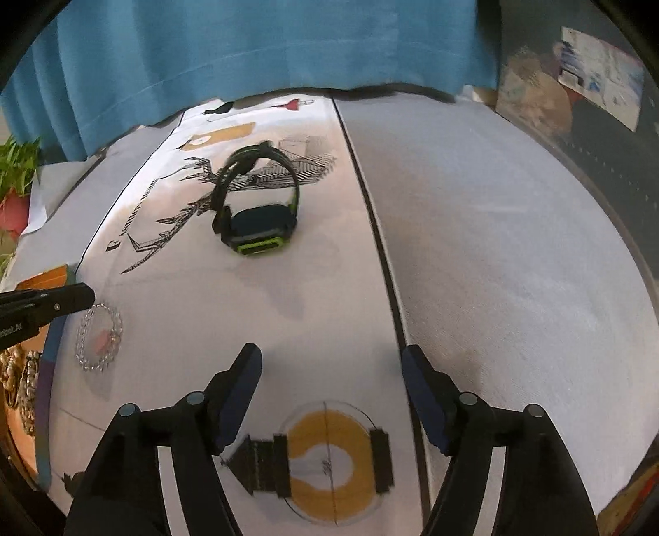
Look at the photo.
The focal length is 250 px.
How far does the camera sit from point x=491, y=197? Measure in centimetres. 19.3 centimetres.
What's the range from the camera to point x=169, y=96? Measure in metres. 0.341 metres.
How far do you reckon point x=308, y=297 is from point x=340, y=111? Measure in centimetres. 31.7 centimetres.
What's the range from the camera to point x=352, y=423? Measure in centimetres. 10.5 centimetres.
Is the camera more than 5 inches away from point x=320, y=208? Yes.
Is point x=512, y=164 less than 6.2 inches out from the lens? No.
